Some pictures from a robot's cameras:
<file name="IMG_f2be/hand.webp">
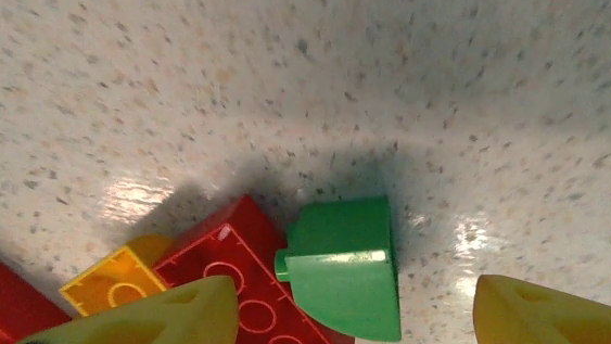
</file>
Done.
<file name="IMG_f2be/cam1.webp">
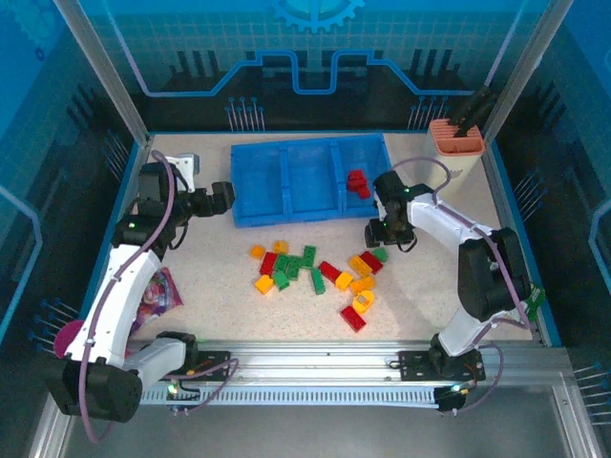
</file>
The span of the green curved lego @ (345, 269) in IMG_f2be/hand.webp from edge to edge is 3 cm.
